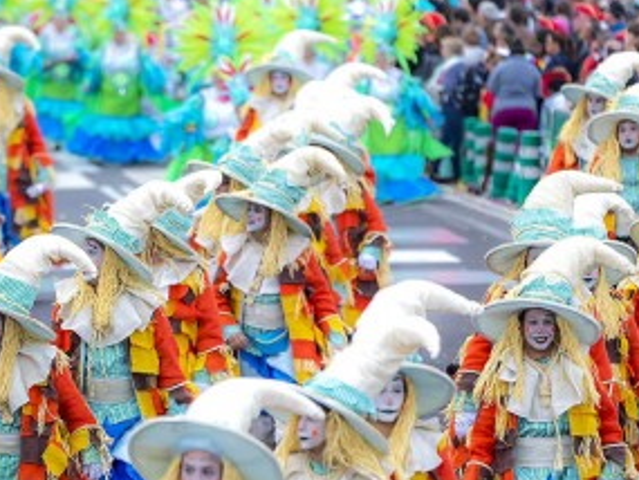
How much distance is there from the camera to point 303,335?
16.3 meters

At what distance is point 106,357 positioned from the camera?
14724 millimetres

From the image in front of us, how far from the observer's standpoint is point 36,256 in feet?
45.3

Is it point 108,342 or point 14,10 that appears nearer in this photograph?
point 108,342

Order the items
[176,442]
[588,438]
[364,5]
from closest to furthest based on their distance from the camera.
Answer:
[176,442] < [588,438] < [364,5]

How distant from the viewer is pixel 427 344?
454 inches

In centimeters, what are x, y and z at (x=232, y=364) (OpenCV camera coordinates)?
(-42, 60, 1604)

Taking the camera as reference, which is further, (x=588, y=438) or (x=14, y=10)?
(x=14, y=10)

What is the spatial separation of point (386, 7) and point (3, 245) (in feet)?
26.6

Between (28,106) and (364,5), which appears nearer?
(28,106)

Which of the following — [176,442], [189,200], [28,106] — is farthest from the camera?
[28,106]

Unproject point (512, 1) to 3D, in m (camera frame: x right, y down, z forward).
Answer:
(1.74, -2.16, 30.33)

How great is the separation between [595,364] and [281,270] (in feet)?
9.84

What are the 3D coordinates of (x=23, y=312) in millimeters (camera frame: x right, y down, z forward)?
(-1199, 295, 13471)

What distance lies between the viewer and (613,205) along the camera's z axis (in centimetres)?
1647

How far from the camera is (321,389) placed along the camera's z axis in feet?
37.1

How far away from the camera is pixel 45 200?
21542 millimetres

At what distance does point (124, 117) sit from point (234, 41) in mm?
3653

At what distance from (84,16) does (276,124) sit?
11914mm

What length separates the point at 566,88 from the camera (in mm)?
20927

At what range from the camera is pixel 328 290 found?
54.0 feet

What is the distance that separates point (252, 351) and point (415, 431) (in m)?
4.51

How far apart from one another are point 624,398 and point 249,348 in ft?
8.12
